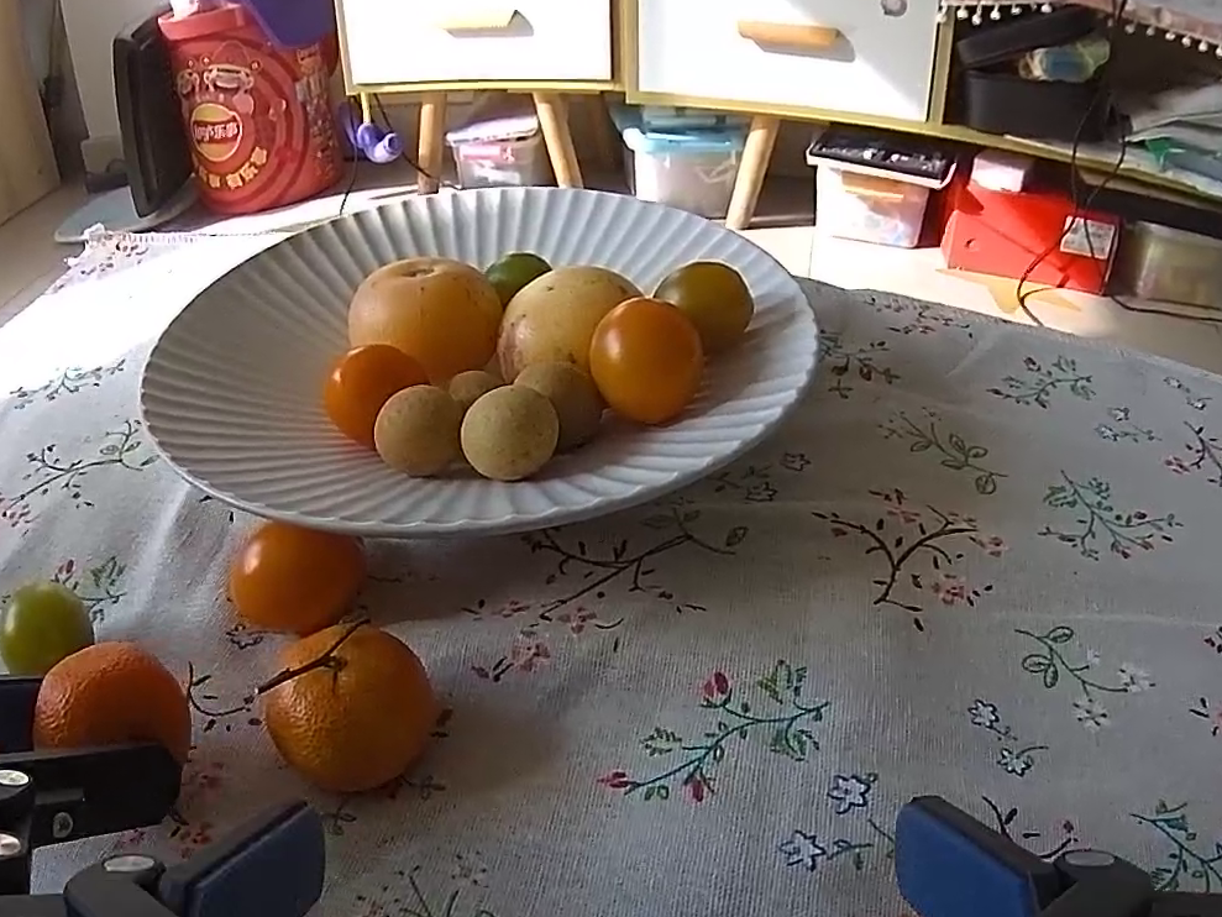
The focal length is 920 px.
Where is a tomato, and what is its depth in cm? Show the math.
Location: (648, 359)
Endpoints: (639, 421), (654, 300)
Size in pixels = √((654 - 639)² + (421 - 300)²) = 122 px
True size ≈ 3.5 cm
Depth = focal length · true size / size in pixels = 920 · 3.5 / 122 = 26.4 cm
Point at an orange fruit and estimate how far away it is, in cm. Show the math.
Location: (352, 716)
Endpoints: (273, 742), (427, 678)
Size in pixels = √((427 - 273)² + (742 - 678)²) = 167 px
True size ≈ 3.6 cm
Depth = focal length · true size / size in pixels = 920 · 3.6 / 167 = 19.8 cm
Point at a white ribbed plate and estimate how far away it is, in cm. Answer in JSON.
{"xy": [235, 370], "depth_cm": 27.5}
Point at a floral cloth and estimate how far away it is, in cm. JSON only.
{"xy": [1169, 616], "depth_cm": 22.9}
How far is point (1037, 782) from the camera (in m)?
0.191
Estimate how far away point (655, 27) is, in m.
0.950
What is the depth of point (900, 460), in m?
0.276
